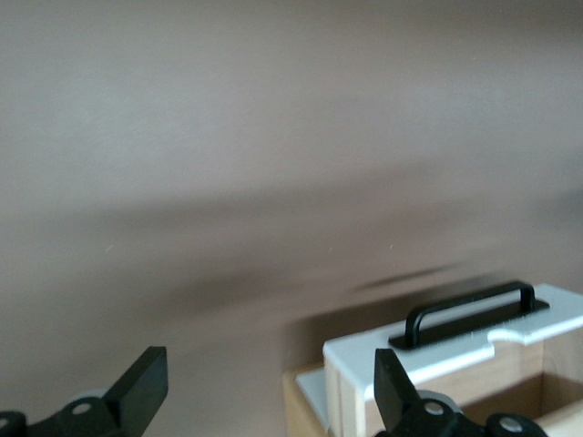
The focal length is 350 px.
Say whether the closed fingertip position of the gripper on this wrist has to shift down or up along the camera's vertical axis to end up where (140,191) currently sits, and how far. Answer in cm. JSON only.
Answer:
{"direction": "up", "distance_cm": 9.5}

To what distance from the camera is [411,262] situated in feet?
1.69

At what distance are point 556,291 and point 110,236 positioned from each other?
0.52m

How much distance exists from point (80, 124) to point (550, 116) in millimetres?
664

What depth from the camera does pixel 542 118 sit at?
55.8 centimetres

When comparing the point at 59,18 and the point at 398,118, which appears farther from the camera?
the point at 398,118

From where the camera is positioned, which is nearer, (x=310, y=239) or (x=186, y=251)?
(x=186, y=251)

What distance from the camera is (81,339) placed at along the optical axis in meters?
0.38

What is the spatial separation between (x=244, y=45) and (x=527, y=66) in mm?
434

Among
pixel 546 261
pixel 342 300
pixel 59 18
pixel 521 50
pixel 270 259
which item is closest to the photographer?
pixel 59 18

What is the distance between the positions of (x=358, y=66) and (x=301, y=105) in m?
0.09

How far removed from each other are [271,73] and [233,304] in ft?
0.90

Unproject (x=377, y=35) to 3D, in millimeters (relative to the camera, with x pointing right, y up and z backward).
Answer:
(103, 232, -433)

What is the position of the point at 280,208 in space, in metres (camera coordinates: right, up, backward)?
(-0.017, 0.016, -0.429)

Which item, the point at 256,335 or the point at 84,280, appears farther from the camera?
the point at 256,335

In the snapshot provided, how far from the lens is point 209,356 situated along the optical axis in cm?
43.2

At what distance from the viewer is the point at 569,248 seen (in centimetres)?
64.1

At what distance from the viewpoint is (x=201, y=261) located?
407mm

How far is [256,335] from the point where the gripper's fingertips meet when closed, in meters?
0.30

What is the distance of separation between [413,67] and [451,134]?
0.364 ft

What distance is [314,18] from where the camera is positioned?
0.40 m

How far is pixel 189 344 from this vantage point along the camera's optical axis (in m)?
0.42

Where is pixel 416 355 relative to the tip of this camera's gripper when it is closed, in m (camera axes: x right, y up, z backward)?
(0.124, -0.061, -0.162)

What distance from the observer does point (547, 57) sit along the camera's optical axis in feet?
1.76

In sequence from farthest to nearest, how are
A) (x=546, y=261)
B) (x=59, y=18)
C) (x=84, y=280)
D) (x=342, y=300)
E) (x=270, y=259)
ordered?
(x=546, y=261) > (x=342, y=300) > (x=270, y=259) > (x=84, y=280) > (x=59, y=18)

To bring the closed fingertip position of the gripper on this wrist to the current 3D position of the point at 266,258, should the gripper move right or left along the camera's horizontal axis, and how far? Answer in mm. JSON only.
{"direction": "left", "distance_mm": 24}

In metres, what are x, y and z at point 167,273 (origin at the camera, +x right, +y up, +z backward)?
(-0.143, -0.057, -0.396)
